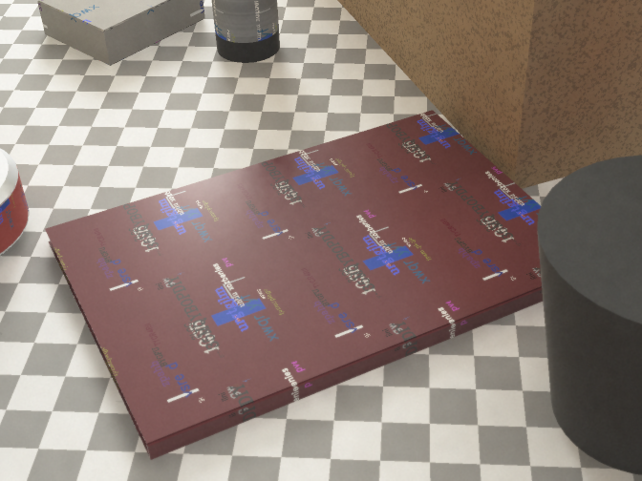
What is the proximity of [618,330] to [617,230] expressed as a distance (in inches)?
1.84

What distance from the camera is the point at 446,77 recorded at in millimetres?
598

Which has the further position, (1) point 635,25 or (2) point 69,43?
(2) point 69,43

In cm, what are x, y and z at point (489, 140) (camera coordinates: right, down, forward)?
(9.6, -5.7, 56.5)

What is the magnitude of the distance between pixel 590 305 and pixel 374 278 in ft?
0.512

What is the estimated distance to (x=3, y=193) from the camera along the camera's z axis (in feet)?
1.678

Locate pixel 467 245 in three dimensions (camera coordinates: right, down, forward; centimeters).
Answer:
(7.4, 0.3, 50.3)

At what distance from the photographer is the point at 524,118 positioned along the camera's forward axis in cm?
52.4

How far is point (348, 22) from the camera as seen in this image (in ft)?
2.346

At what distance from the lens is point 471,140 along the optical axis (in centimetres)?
58.8

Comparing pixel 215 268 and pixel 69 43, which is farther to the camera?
pixel 69 43

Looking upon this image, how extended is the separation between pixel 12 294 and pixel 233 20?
25.0 centimetres

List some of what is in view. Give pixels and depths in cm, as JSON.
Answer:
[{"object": "book", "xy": [297, 274], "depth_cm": 49.1}]

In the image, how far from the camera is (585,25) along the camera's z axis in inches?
19.74

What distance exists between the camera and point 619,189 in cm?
39.3

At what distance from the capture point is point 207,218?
1.732 ft
